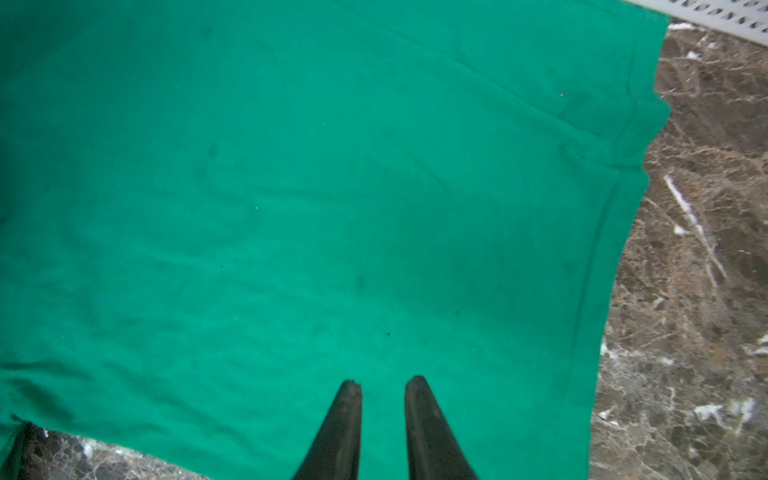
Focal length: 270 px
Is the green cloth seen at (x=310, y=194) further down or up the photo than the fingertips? up
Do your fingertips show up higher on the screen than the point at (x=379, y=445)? yes
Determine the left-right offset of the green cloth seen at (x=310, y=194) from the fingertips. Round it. 6 cm left
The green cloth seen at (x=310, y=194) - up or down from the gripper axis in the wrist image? up
